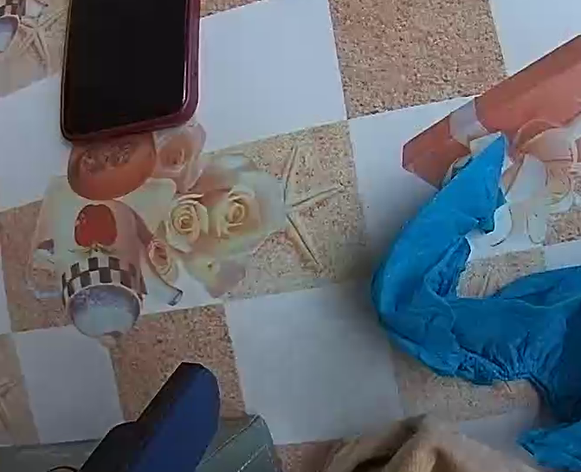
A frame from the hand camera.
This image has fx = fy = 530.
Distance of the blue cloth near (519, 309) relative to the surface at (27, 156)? 24.2 centimetres
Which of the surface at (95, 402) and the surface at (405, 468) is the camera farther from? The surface at (95, 402)
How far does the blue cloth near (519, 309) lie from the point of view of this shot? 15.5 centimetres
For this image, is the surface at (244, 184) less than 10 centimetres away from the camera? No
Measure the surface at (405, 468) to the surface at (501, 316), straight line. 5.7 centimetres
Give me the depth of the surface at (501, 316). 15.8 centimetres
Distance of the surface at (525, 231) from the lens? 18.6 centimetres
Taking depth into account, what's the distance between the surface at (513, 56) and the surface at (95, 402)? 24.4 centimetres
